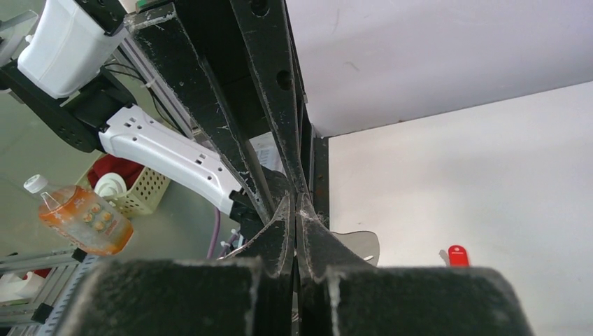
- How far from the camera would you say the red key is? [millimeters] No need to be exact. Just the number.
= 399
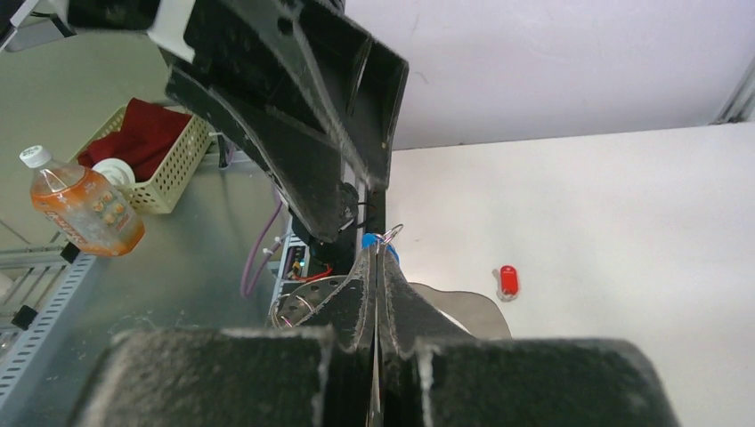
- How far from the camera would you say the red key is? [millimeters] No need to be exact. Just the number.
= 527
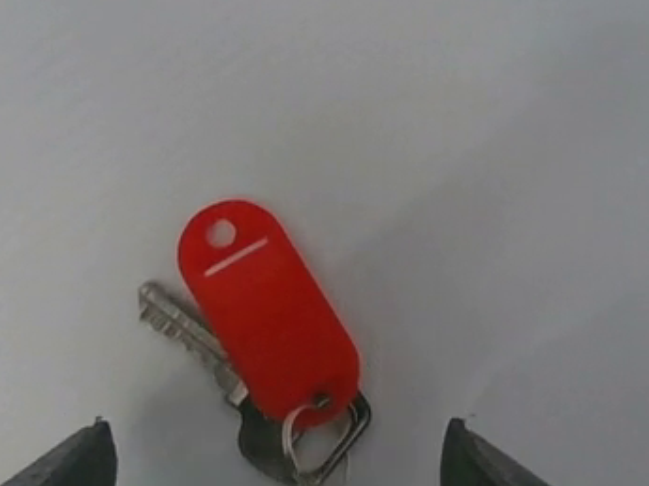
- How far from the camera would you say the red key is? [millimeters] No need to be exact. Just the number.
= 155
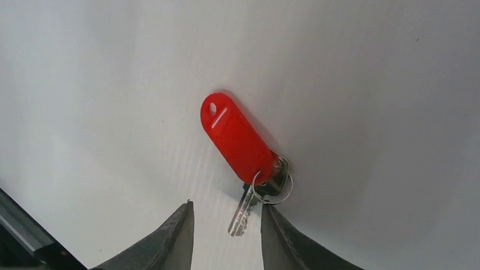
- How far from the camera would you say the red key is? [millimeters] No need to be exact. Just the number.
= 145
